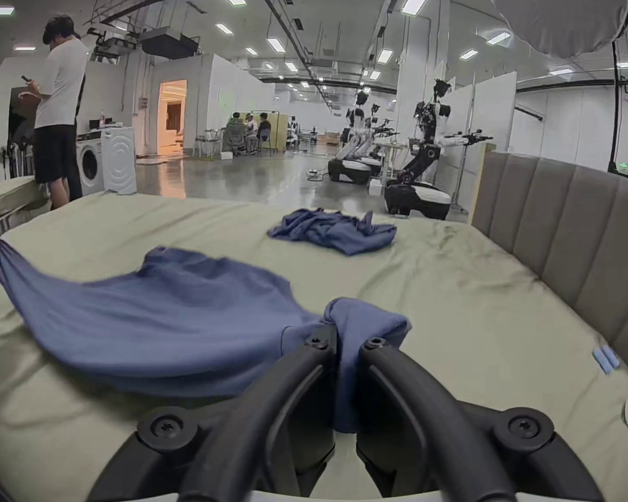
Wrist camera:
Quick check: how far is pixel (371,136) from pixel (407,309), in feet? A rough figure will do. Number only.
Answer: 13
At what distance from the camera does pixel (478,120) appear, in feet? A rough figure will do. Number only.
Answer: 8
distance from camera to pixel (476,41), in feet? A rough figure will do. Number only.
Answer: 15
Along the viewing direction, how far away is pixel (271,22), in feet? A rough figure will do. Number only.
Answer: 16
i need the depth for pixel (325,127)
[feet] A rough figure will do. Number only.
Answer: 23
Is pixel (371,136) nearer the camera than pixel (126,232) is? (yes/no)
Answer: no
Pixel (407,309): less than 0.9 ft from camera? (yes/no)
Answer: no
